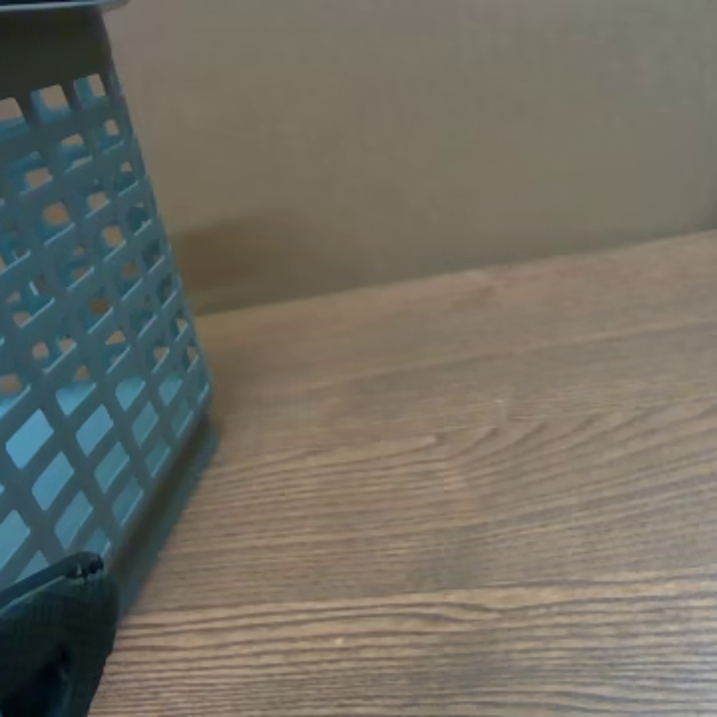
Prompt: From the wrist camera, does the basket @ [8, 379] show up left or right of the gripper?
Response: Left, judging by the image.

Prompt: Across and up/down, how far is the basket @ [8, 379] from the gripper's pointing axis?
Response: Move the gripper 17.9 centimetres left and 5.0 centimetres down.

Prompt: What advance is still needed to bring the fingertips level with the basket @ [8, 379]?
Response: 16.1 centimetres along the approach axis.

